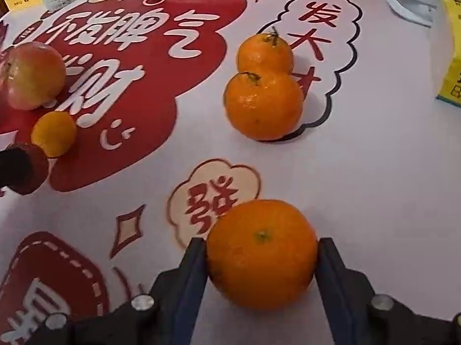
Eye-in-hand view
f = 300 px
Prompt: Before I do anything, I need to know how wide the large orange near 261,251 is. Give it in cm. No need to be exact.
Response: 4 cm

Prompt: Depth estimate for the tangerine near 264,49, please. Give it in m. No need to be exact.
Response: 0.18 m

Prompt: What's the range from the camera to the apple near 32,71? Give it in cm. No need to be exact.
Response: 19 cm

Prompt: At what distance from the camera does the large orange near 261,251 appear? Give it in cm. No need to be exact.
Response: 10 cm

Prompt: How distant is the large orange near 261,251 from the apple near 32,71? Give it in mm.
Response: 233 mm

